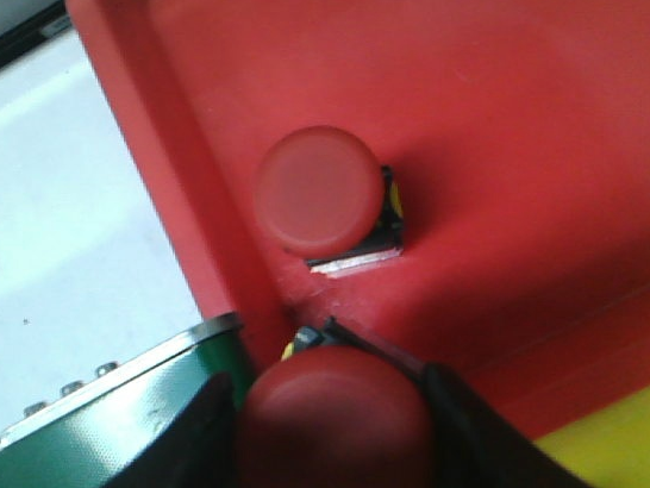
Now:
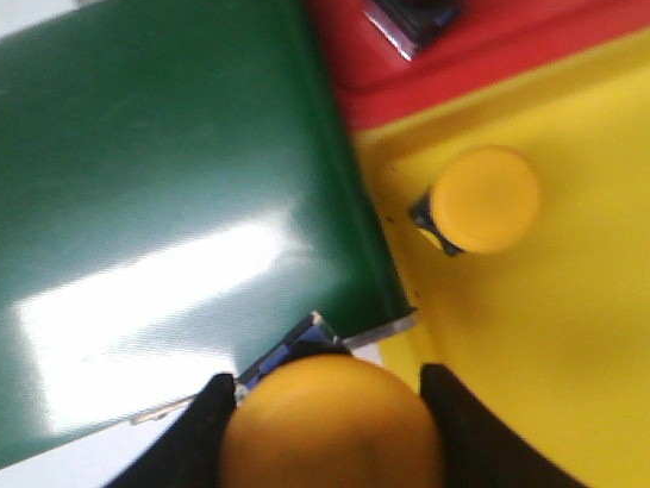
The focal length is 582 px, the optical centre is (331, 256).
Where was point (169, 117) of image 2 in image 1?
out of view
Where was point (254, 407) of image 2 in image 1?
moved
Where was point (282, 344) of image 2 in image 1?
moved
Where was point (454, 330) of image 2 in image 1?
out of view
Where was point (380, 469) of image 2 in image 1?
moved
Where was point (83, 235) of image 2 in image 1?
out of view
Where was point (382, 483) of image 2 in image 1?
moved
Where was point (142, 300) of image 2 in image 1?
out of view
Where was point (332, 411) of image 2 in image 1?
moved
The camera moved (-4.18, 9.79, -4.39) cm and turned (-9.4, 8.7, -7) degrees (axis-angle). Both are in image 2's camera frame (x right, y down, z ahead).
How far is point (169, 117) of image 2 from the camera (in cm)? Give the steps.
In image 1: out of view, so can't triangulate
Depth by eye ≈ 20.4 cm
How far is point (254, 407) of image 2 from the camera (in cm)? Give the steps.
In image 1: it moved, so can't triangulate
Depth by eye ≈ 9.3 cm
